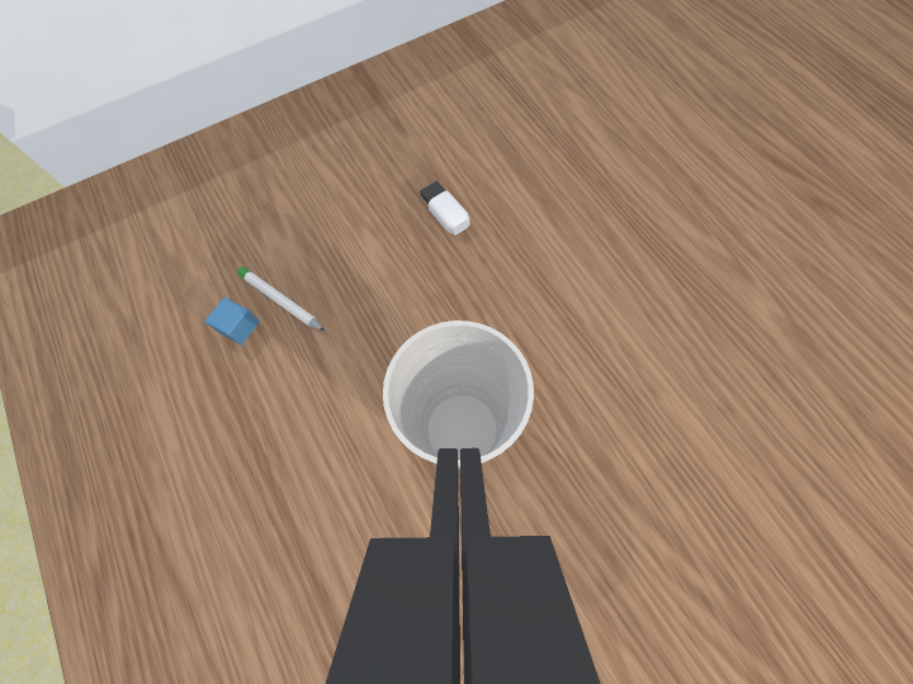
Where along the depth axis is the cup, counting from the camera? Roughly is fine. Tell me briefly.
Estimated at 37 centimeters.

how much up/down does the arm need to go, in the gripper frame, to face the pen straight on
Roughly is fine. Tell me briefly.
Roughly 4 centimeters up.

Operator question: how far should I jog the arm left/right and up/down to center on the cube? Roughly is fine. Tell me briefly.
18 centimeters to the left and 2 centimeters up, roughly.

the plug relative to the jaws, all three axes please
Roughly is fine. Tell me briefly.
1 centimeter to the left, 12 centimeters up and 30 centimeters forward.

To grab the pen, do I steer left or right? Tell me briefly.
Left, as far as I can tell.

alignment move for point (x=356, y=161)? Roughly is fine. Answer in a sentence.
It needs 10 centimeters to the left and 17 centimeters up.

